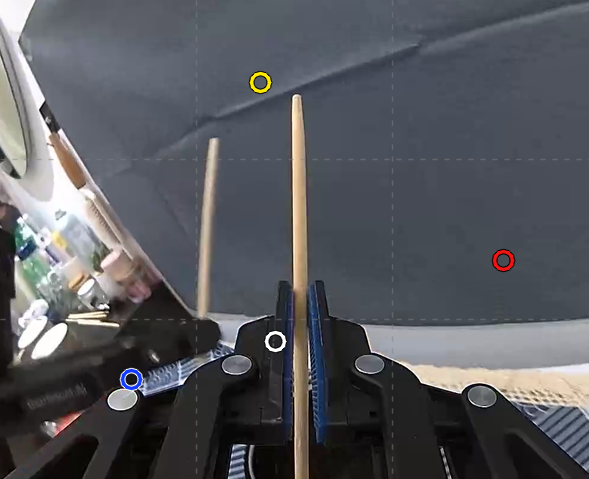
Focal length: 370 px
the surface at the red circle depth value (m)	0.30
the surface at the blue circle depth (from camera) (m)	0.14
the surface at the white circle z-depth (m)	0.09
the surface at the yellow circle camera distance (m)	0.29
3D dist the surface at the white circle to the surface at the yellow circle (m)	0.25
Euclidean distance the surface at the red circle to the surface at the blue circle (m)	0.30
